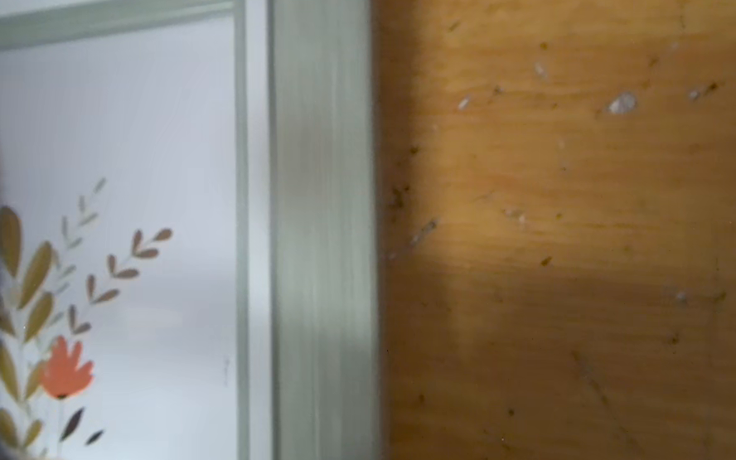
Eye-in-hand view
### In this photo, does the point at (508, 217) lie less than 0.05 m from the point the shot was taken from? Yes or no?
no

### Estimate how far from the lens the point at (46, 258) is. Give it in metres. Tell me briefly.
Measured from the camera, the point at (46, 258) is 0.101 m away.

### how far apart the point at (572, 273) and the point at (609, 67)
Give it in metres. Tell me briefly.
Measured point to point, the point at (572, 273) and the point at (609, 67) are 0.034 m apart.

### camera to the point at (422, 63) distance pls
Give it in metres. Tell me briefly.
The distance from the camera to the point at (422, 63) is 0.110 m.

